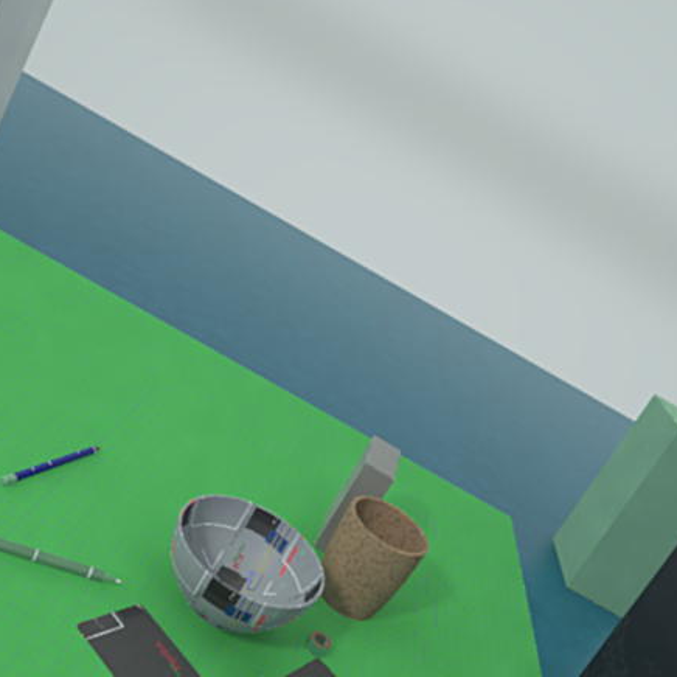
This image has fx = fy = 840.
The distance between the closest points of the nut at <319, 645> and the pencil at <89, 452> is 0.226 metres.
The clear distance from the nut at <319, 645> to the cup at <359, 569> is 0.044 metres.
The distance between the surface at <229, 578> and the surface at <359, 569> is 0.100 metres.
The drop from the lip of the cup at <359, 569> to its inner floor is 0.072 metres.
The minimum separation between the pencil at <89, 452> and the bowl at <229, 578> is 0.115 metres.
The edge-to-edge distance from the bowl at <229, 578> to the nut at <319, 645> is 0.027 metres.
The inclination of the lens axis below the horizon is 16°.
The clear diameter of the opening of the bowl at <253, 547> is 0.109 metres.
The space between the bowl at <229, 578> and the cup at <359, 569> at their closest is 0.040 metres.
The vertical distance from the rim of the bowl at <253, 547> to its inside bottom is 0.051 metres.
